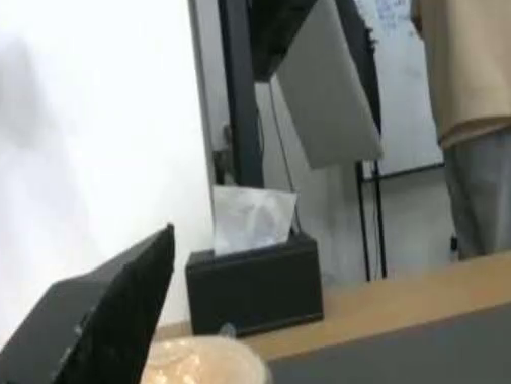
Can you estimate how long the black tissue box located at (262,290) is?
[A] 7.7 inches [B] 4.1 inches
Answer: [A]
Depth of the black tissue box located at (262,290) from the viewer?
[A] 9.8 inches [B] 5.7 inches [C] 29.1 inches [D] 16.9 inches
Answer: [C]
